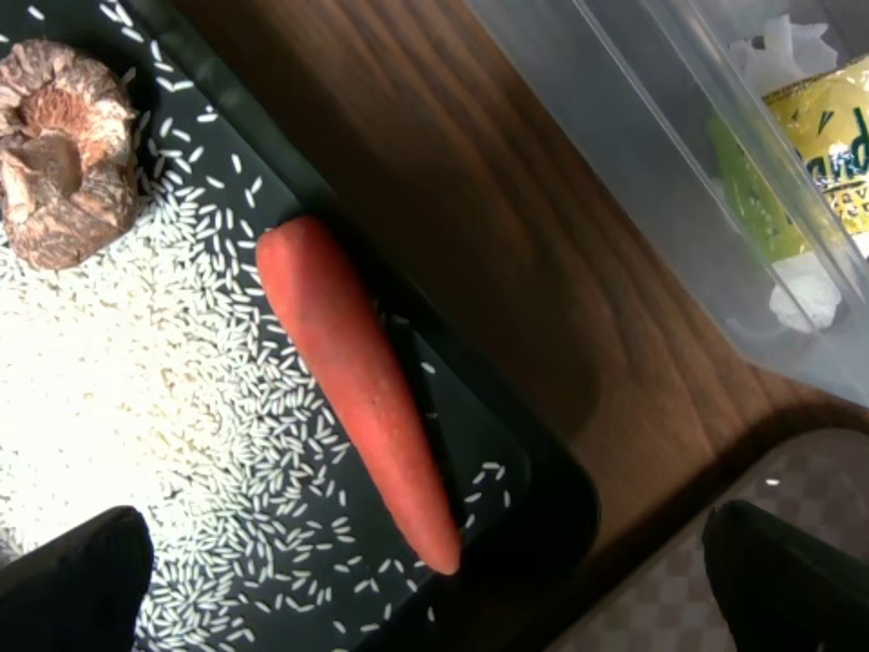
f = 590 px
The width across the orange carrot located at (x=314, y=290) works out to 2.4 cm.
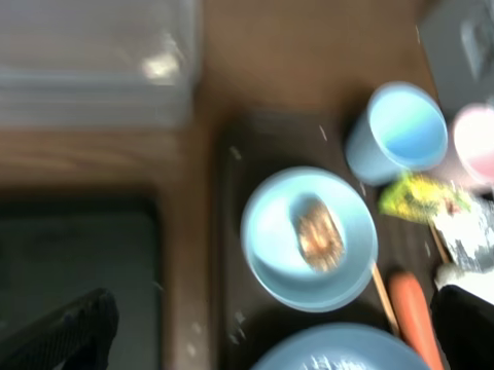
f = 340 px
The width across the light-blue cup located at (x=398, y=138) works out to 9.2 cm.
